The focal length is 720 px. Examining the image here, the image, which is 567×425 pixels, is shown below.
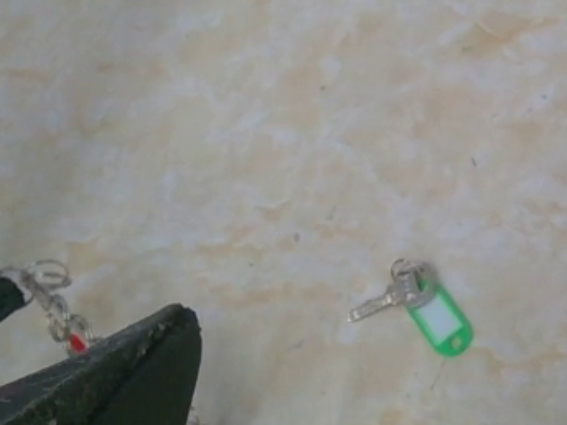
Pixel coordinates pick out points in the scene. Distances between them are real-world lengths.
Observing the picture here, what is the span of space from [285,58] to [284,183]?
0.339 feet

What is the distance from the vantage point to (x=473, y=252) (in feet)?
1.232

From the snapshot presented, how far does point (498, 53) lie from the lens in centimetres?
42.6

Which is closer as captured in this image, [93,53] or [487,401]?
[487,401]

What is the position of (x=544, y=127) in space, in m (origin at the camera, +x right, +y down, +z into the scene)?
(0.149, -0.049, 0.387)

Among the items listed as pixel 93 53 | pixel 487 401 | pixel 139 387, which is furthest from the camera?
pixel 93 53

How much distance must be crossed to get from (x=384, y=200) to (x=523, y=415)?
0.151m

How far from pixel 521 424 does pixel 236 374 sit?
6.58 inches

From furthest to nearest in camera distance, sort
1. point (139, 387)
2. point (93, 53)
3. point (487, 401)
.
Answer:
point (93, 53)
point (487, 401)
point (139, 387)

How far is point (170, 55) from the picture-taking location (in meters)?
0.579

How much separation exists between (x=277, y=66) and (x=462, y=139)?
16.1 cm

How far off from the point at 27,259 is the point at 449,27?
33.7cm

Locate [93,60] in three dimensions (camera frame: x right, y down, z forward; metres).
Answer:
(-0.149, -0.124, 0.624)

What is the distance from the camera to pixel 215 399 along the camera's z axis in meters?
0.418

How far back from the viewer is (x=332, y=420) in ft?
1.233

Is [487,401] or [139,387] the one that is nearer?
[139,387]

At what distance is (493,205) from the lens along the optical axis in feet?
1.254

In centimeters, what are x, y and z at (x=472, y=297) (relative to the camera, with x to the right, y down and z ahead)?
(10.0, 4.5, 36.5)

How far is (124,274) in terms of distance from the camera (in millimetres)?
497

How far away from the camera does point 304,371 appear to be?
397 millimetres

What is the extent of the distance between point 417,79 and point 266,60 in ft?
0.410

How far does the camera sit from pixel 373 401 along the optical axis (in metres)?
0.368
